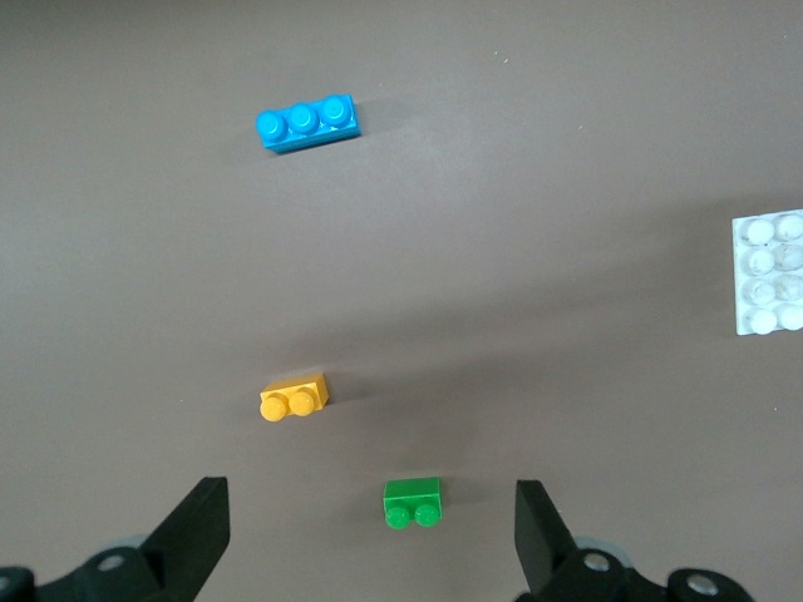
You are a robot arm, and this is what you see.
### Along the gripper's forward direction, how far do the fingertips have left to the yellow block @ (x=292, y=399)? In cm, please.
33.2 cm

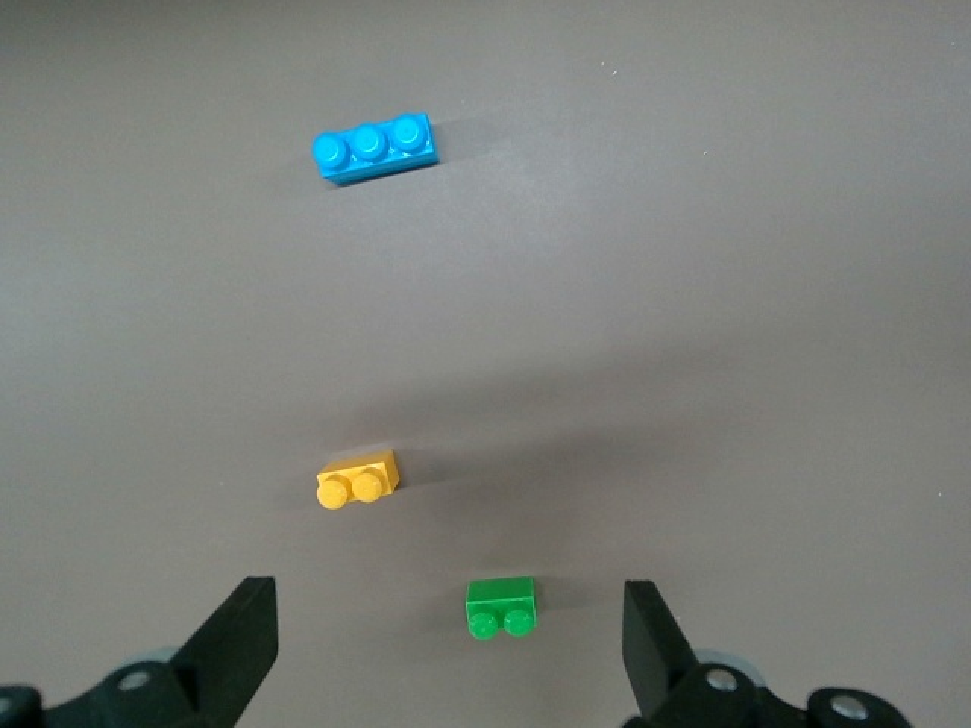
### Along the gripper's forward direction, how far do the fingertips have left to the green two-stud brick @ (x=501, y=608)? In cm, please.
35.3 cm

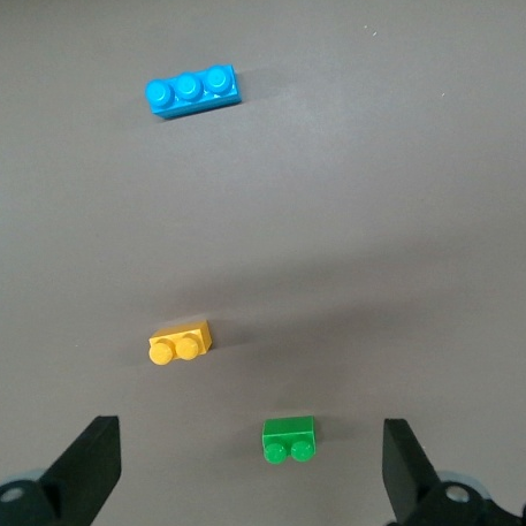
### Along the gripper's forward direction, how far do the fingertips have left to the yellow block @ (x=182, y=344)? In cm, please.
33.2 cm

